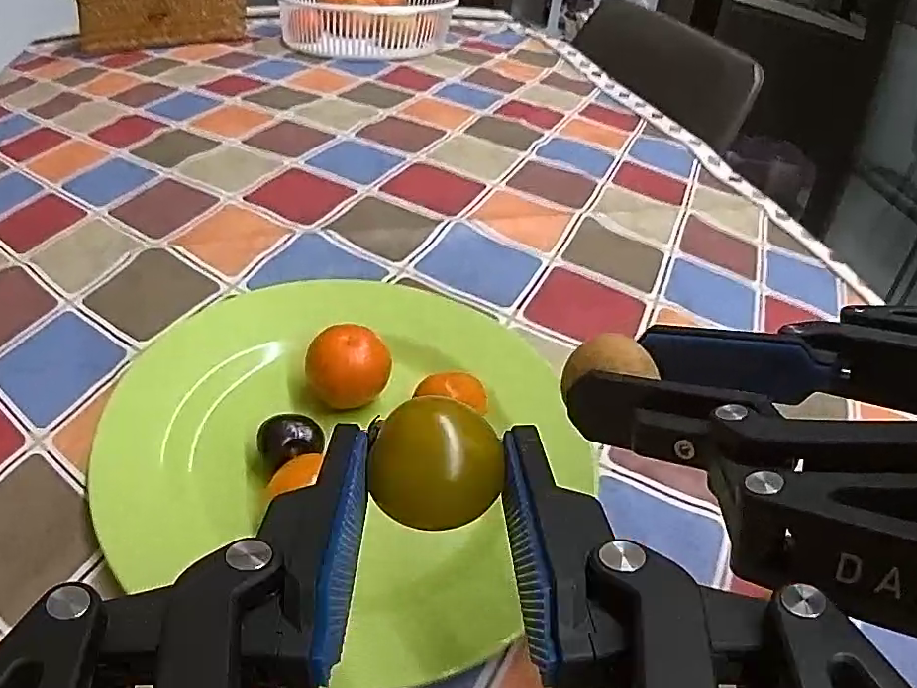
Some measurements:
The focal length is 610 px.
(1) Stretching a string straight from the camera to each, which of the dark plum or the round green fruit @ (x=439, y=462) needs more string? Format: JSON
Solution: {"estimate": "the dark plum"}
(2) Would pulling the dark plum to the right bring it closer to the centre of the photo? Format: JSON
Solution: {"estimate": "yes"}
(3) With two side-by-side cameras at this spot, which would have the smaller pixel offset between views: the round green fruit @ (x=439, y=462) or the dark plum? Format: JSON
Solution: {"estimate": "the dark plum"}
(4) Was the camera aimed too far left to have the brown woven box @ (x=161, y=9) centred? Format: JSON
Solution: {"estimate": "no"}
(5) Would the dark plum have to move rightward in the image to sit directly above or below the round green fruit @ (x=439, y=462)? Format: JSON
Solution: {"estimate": "yes"}
(6) Left or right: which direction should I push the brown woven box @ (x=161, y=9) to widen its gap from the photo's centre line? Format: JSON
Solution: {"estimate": "left"}
